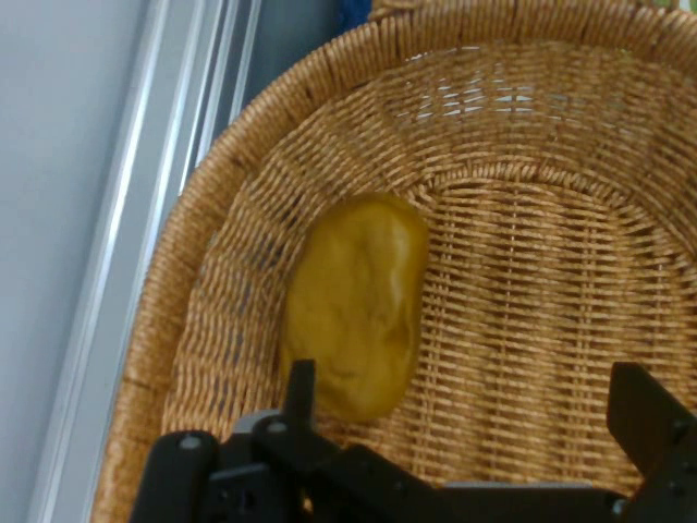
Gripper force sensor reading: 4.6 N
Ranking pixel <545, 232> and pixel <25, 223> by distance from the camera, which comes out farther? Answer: Measured from the camera, the farther of pixel <545, 232> and pixel <25, 223> is pixel <25, 223>.
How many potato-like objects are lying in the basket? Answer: There is one potato-like object in the basket.
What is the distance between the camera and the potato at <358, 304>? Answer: Relative to the camera, the potato at <358, 304> sits at a depth of 24.5 cm.
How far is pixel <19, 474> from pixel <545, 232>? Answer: The direct distance between pixel <19, 474> and pixel <545, 232> works out to 31.6 cm.
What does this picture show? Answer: A yellowish-brown, potato-like object lies in a round woven basket, with black gripper fingers at the bottom edge and a grey surface with metallic rails on the left.
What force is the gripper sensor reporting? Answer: 4.6 N
